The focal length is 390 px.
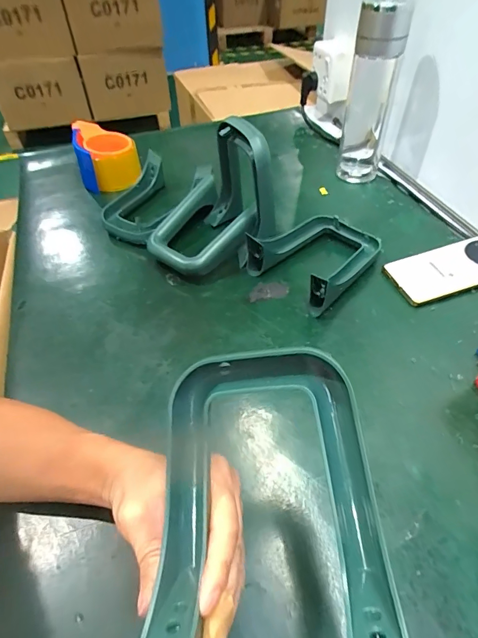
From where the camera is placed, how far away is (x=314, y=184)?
0.653 metres

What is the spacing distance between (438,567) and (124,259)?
0.499m

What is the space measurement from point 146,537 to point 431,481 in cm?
24.3

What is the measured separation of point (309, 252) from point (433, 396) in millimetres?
246

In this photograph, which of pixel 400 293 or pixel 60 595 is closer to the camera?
pixel 60 595

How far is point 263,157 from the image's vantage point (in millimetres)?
465

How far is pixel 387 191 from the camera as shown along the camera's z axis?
0.624 meters

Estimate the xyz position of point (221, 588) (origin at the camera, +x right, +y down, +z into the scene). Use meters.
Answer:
(-0.009, 0.144, 0.206)

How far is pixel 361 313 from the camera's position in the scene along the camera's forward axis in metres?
0.459

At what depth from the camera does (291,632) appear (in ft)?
0.885

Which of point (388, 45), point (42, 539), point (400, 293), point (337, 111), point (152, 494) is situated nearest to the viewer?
point (152, 494)

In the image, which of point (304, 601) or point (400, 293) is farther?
point (400, 293)

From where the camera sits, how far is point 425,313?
0.458 meters

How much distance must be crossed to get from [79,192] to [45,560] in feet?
1.778

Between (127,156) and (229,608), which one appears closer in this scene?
(229,608)

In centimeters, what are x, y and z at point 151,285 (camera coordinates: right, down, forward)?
(-11.5, -4.4, 50.9)

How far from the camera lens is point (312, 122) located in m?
0.824

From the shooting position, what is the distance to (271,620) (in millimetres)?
274

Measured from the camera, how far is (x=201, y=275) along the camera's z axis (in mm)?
501

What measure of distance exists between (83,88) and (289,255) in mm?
2368

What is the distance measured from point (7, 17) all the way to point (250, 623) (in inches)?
92.43

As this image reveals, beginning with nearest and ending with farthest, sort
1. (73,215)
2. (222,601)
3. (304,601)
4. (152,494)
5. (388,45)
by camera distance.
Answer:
(222,601)
(152,494)
(304,601)
(388,45)
(73,215)

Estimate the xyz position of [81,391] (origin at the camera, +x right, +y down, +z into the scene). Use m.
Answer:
(-0.164, 0.076, 0.402)
